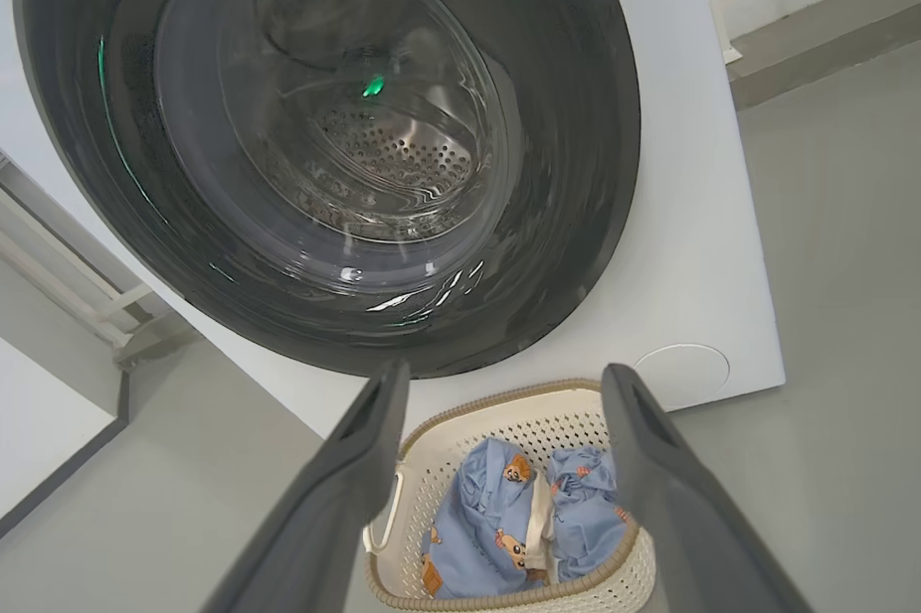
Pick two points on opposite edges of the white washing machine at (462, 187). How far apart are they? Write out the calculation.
Actual span ~ 61.8 cm
Edge pixels: (43, 187), (748, 187)
Span in pixels = 748 - 43 = 705 px
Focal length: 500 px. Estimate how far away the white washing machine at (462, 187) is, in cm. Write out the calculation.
Depth = focal length * actual span / span in pixels = 500 * 61.8 / 705 = 43.8 cm
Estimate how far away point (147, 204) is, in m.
0.424
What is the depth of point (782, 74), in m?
0.984
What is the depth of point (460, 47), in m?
0.357
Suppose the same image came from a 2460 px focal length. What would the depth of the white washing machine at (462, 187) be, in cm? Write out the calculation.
Depth = focal length * actual span / span in pixels = 2460 * 61.8 / 705 = 215.6 cm
